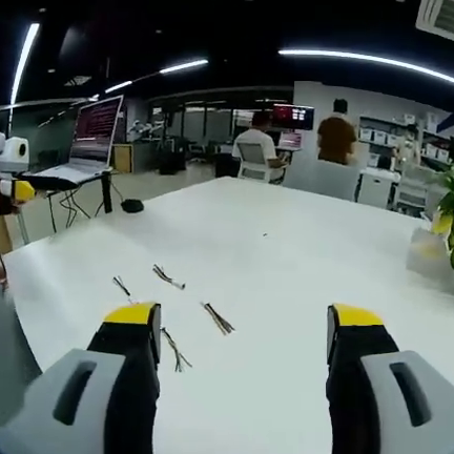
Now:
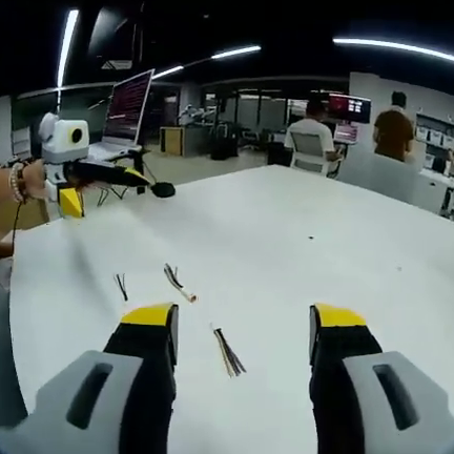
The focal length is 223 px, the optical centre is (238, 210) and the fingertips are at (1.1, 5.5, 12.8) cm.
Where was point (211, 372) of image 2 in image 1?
[205, 335]
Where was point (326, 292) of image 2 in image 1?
[287, 277]
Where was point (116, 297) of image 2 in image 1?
[117, 295]
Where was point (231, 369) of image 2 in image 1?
[224, 330]
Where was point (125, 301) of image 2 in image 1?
[128, 296]
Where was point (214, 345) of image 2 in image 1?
[206, 316]
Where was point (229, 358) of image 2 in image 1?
[221, 323]
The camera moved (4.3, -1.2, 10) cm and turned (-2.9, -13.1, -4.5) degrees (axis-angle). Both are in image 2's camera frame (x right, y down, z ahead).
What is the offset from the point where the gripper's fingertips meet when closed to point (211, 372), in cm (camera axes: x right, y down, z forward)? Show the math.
In image 1: (205, 335)
Lens distortion: too large to triangulate
Depth ≈ 19.3 cm
Right of the camera ≈ -3.0 cm
Down from the camera ≈ 17.7 cm
Offset = (right, down, depth) - fingertips = (-3.0, 17.7, 19.3) - (1.1, 5.5, 12.8) = (-4.1, 12.2, 6.5) cm
Between the fingers? no
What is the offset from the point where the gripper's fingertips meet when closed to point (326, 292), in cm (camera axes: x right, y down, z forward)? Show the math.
In image 1: (287, 277)
Lens distortion: too large to triangulate
Depth ≈ 31.7 cm
Right of the camera ≈ 13.9 cm
Down from the camera ≈ 13.1 cm
Offset = (right, down, depth) - fingertips = (13.9, 13.1, 31.7) - (1.1, 5.5, 12.8) = (12.8, 7.6, 18.9) cm
Between the fingers? no
